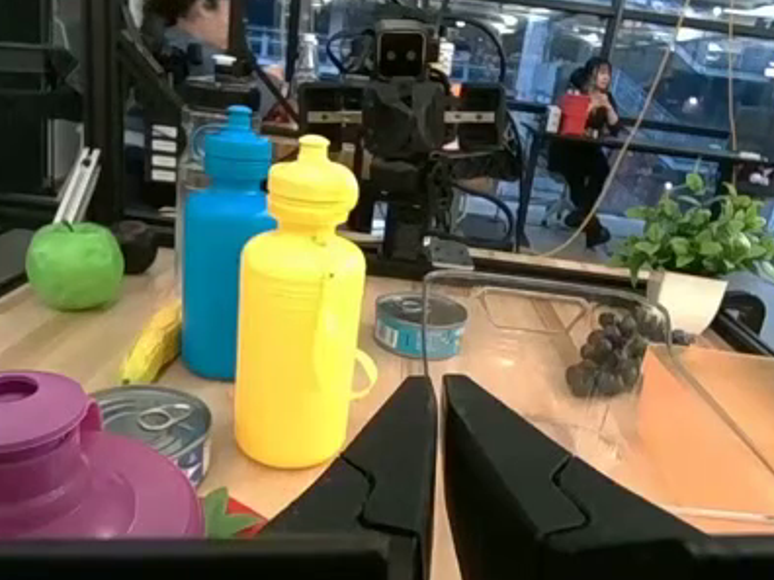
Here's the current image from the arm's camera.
Measure the gap from the fingertips to the purple bottle. Tell me briefly. That's about 2.7 inches.
